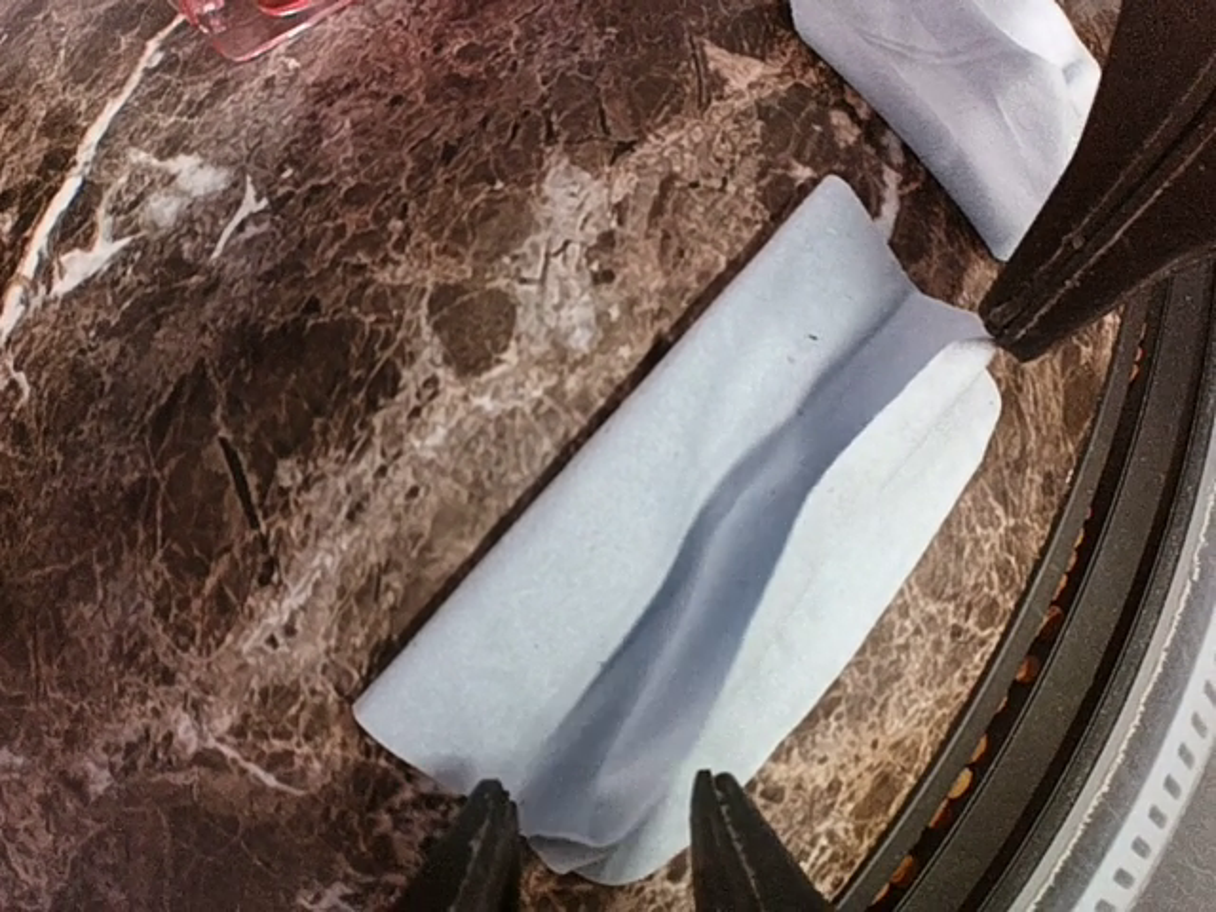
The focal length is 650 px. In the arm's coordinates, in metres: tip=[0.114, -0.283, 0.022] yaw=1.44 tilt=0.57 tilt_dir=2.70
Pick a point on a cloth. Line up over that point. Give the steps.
Cloth: pixel (669, 608)
Going straight down, the gripper lands at: (595, 780)
Offset right in the picture ≈ 0.013 m
Offset up in the picture ≈ 0.030 m
Picture right, in the arm's axes = (cos(yaw), sin(yaw)) = (cos(1.44), sin(1.44)) = (0.130, 0.991)
Picture up, in the arm's axes = (-sin(yaw), cos(yaw)) = (-0.991, 0.130)
Move = offset right × picture right + offset up × picture up = 0.013 × (0.130, 0.991) + 0.030 × (-0.991, 0.130) = (-0.028, 0.017) m
Goal = tip + move = (0.114, -0.283) + (-0.028, 0.017) = (0.086, -0.266) m
Length of the move = √((-0.028)² + 0.017²) = 0.033 m
Already lined up (within 0.02 m)? 0.033 ≥ 0.02, so no
